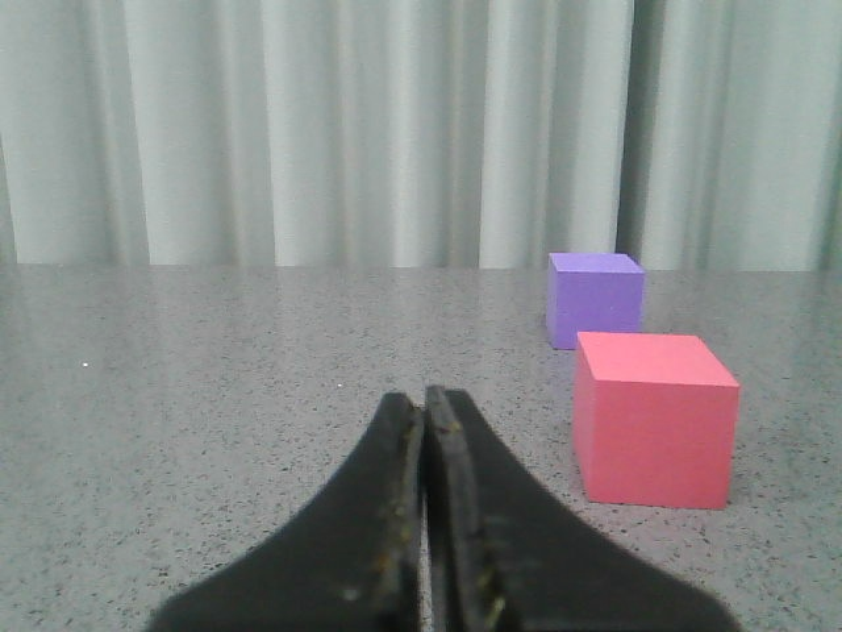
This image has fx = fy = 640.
If the gripper traveled in a straight line from the camera to each object, which trip would be shorter, the pinkish-red cube at pixel (655, 400) or the purple cube at pixel (595, 289)? Format: JSON
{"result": "the pinkish-red cube"}
A curtain is lowered over the photo from its top edge. Which of the pinkish-red cube at pixel (655, 400) or the purple cube at pixel (595, 289) gets covered first? Format: JSON
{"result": "the purple cube"}
A crop window starts centred on the image; to bring it closer to the pinkish-red cube at pixel (655, 400), should it slide left or right? Format: JSON
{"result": "right"}
Suppose the image is mirrored top-to-bottom; is the purple cube at pixel (595, 289) then positioned lower in it than the pinkish-red cube at pixel (655, 400)? Format: JSON
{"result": "yes"}
